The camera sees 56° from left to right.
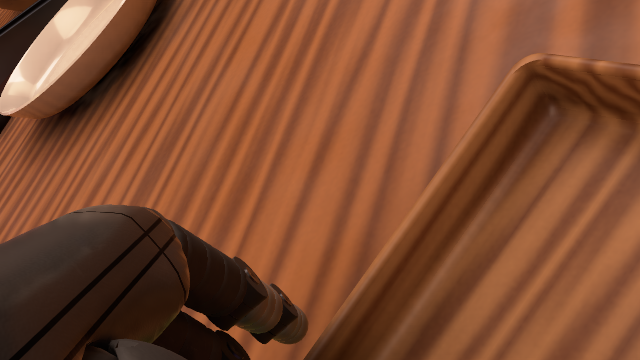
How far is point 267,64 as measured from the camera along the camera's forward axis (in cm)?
38.0

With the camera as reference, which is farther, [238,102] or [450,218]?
[238,102]

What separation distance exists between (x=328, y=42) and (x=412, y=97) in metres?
0.095

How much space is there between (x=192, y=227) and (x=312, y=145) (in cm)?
8.2

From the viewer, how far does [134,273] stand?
0.093m

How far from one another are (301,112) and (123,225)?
0.745 ft

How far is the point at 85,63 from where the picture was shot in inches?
20.36

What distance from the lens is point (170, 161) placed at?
390 mm

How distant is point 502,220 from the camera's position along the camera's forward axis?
7.74 inches

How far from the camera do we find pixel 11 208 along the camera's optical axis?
0.542m

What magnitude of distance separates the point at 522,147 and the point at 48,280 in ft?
0.549

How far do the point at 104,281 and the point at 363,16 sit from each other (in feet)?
0.917

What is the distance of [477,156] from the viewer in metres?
0.197

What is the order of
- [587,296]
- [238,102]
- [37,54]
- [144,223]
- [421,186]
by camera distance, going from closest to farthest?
1. [144,223]
2. [587,296]
3. [421,186]
4. [238,102]
5. [37,54]

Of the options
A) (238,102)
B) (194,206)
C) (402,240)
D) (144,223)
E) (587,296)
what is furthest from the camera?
(238,102)

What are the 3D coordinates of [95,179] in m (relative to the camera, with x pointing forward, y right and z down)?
(0.454, -0.168, 0.000)

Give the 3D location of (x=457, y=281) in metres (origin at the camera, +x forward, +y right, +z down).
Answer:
(0.194, 0.044, 0.032)

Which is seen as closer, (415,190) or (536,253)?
(536,253)

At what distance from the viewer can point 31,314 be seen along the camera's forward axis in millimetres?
68

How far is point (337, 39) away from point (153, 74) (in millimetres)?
220

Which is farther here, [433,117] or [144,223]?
[433,117]

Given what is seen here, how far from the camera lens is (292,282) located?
0.824 feet

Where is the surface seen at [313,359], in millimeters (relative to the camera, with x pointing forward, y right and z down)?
(184, -2, 54)
